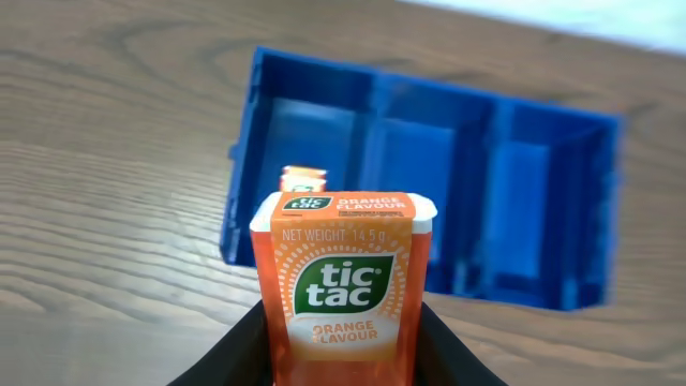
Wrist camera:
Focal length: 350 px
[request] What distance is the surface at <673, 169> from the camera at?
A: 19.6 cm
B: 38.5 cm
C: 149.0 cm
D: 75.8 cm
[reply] B
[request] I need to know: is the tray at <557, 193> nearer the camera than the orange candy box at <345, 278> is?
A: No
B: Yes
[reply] A
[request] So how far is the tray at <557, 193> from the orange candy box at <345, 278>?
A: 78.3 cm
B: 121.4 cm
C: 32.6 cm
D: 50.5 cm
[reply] C
